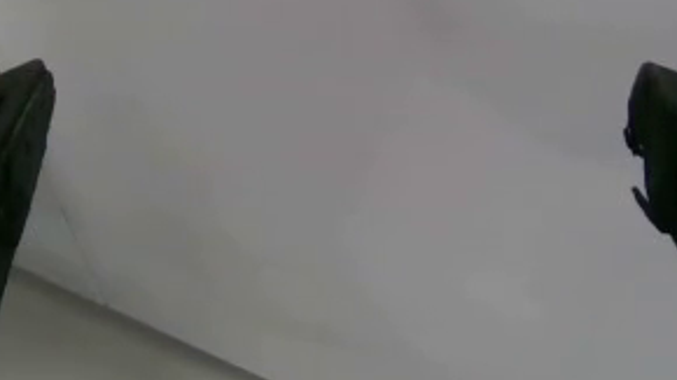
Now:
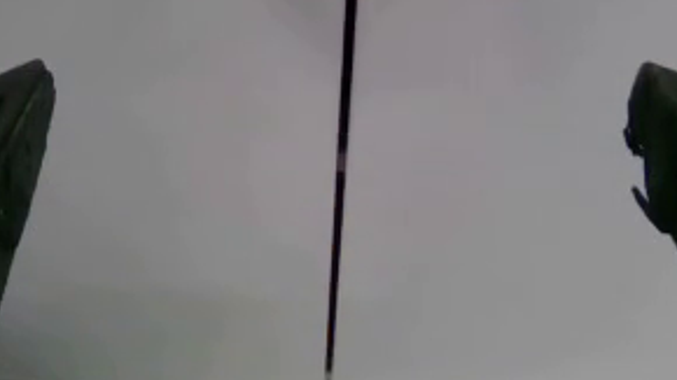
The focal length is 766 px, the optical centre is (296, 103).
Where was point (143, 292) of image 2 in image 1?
[458, 343]
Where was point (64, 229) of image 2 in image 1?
[418, 267]
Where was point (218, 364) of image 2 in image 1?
out of view
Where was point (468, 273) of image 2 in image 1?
out of view
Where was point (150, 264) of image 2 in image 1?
[487, 324]
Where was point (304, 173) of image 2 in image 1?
out of view
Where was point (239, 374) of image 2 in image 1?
out of view
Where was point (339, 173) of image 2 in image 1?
out of view
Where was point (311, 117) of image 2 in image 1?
out of view
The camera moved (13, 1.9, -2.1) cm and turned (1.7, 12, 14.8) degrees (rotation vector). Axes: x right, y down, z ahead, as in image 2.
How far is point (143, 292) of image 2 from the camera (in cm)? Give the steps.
In image 1: (458, 343)
Lens distortion: small
Corrected for the turn = (458, 343) rotated by (-1.7, -12, -14.8) degrees = (355, 332)
Shift in x = 355 - 143 = 212 px
Pixels from centre = 355 - 296 = 59 px
Depth = (focal length * move right - pixels from centre * move ahead) / shift = (766 * 13 - 59 * (-2.1)) / 212 = (9958 - (-123.9)) / 212 = 10081.9 / 212 = 47.6 cm
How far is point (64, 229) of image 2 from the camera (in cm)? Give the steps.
In image 1: (418, 267)
Lens distortion: small
Corrected for the turn = (418, 267) rotated by (-1.7, -12, -14.8) degrees = (299, 272)
Shift in x = 299 - 64 = 235 px
Pixels from centre = 299 - 296 = 3 px
Depth = (focal length * move right - pixels from centre * move ahead) / shift = (766 * 13 - 3 * (-2.1)) / 235 = (9958 - (-6.3)) / 235 = 9964.3 / 235 = 42.4 cm
